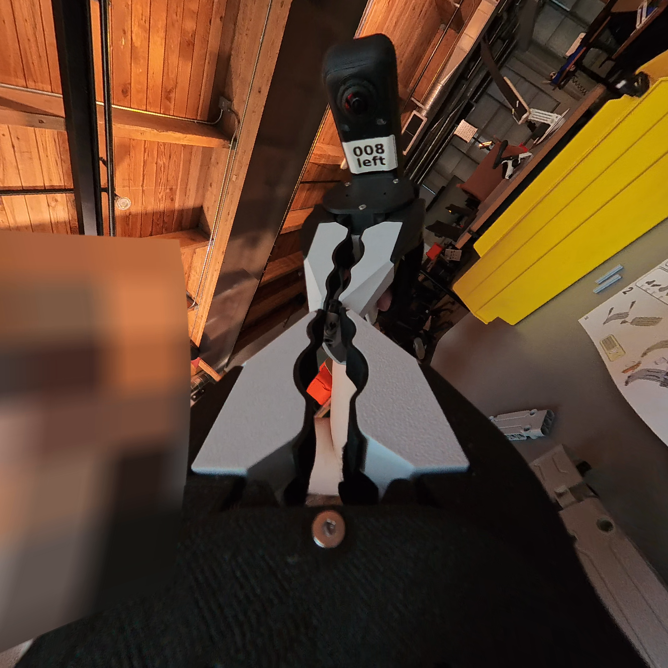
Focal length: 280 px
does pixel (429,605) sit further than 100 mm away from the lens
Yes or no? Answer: no
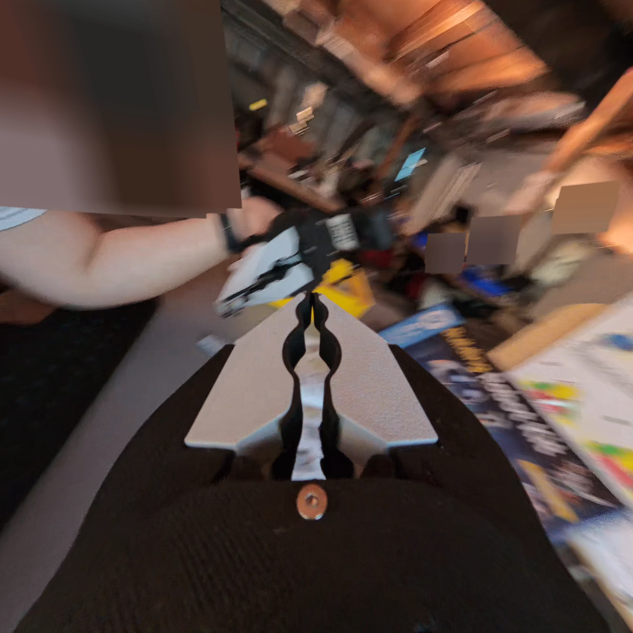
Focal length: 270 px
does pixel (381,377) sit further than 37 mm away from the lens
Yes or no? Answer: yes
